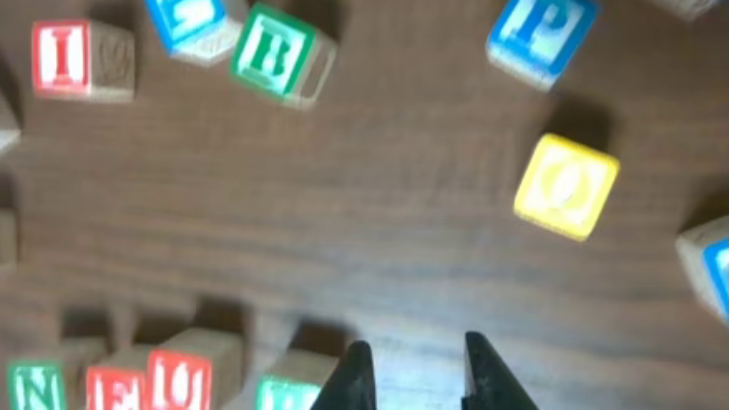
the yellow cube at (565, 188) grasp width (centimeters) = 2.9
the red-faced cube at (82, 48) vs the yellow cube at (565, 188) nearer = yellow cube
